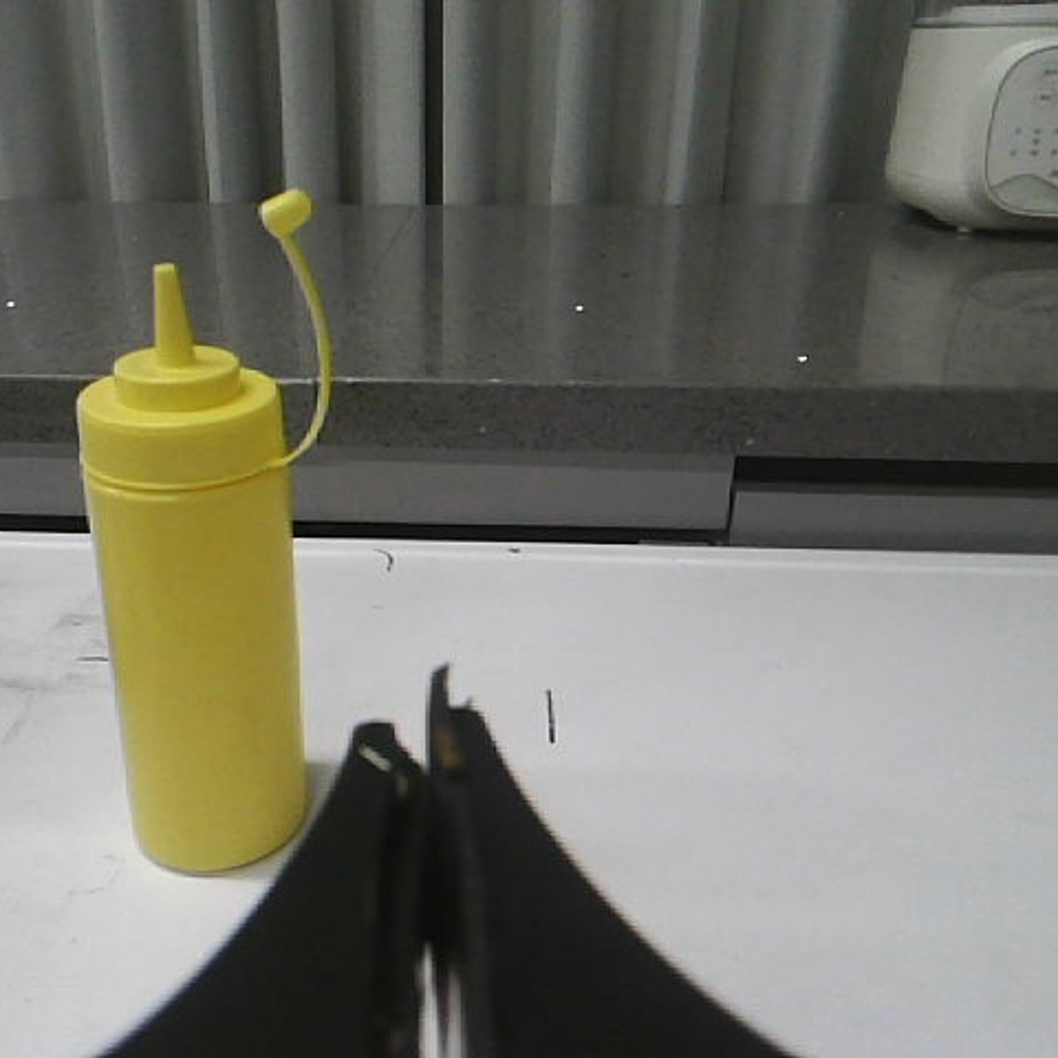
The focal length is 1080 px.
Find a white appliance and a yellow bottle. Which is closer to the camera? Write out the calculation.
White appliance: at (1003, 126), depth ≈ 81.6 cm
Yellow bottle: at (184, 461), depth ≈ 31.2 cm
Compare the depths: 31.2 < 81.6
Answer: yellow bottle
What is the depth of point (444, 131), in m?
1.125
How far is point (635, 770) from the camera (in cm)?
42.3
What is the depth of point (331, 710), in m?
0.462
